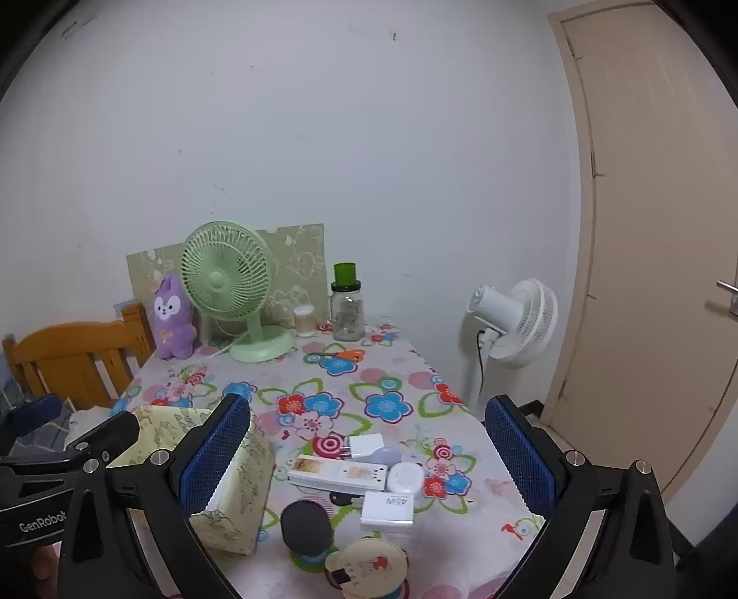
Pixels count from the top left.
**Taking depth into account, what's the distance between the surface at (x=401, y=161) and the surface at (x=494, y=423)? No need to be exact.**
~77 centimeters

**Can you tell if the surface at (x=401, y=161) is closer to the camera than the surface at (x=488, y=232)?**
Yep

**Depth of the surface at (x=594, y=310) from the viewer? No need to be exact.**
~91 centimeters

